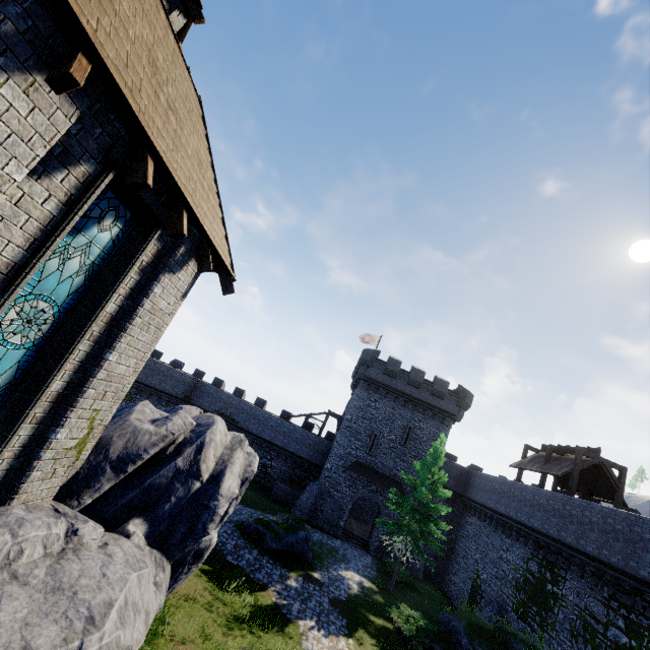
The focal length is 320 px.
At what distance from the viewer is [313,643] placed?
1297 centimetres

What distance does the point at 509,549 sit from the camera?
23406mm

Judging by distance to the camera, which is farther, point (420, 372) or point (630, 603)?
point (420, 372)

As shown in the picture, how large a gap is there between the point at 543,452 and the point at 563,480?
7.49ft

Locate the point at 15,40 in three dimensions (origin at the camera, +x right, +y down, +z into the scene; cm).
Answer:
(-294, -271, 309)

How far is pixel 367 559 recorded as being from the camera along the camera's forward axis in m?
26.2

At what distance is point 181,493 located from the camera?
809cm

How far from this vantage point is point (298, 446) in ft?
113

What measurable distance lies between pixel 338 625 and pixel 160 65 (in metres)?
20.7

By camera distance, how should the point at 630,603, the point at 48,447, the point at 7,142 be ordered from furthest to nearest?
the point at 630,603 > the point at 48,447 > the point at 7,142

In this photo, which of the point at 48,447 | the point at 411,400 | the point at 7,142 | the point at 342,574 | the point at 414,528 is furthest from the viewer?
the point at 411,400

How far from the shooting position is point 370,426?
3212 centimetres

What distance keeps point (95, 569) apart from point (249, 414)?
103 ft

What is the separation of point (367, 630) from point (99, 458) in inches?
635

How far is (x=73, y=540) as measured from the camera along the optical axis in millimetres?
5500

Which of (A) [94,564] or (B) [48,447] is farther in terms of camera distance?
(B) [48,447]

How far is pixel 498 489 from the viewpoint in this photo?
2692 cm

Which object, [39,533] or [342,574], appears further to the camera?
[342,574]

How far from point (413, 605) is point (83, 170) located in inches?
1109

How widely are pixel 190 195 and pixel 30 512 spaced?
5899 millimetres

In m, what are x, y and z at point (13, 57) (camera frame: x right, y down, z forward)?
(-2.99, -2.57, 3.12)

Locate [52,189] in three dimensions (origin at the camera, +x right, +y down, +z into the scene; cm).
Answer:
(-345, -171, 411)

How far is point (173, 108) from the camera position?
5812 millimetres
